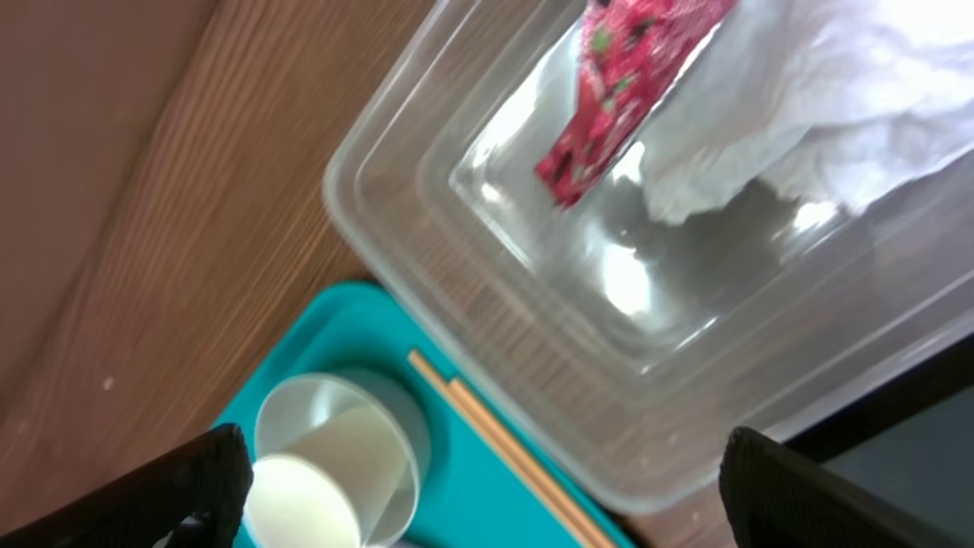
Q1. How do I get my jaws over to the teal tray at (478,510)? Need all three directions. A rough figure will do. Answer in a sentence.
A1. My fingers reach the teal tray once I move 4 mm to the left, 218 mm down and 167 mm forward.

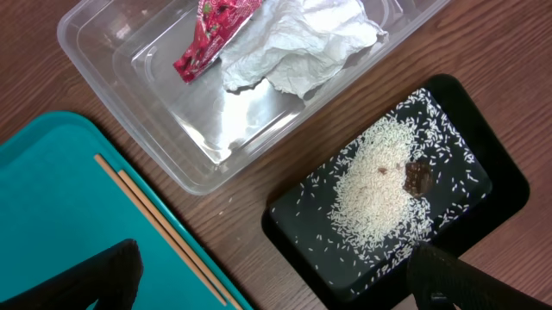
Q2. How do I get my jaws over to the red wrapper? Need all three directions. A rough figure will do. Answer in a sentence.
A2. My fingers reach the red wrapper once I move 53 mm to the left, 83 mm up and 246 mm forward.

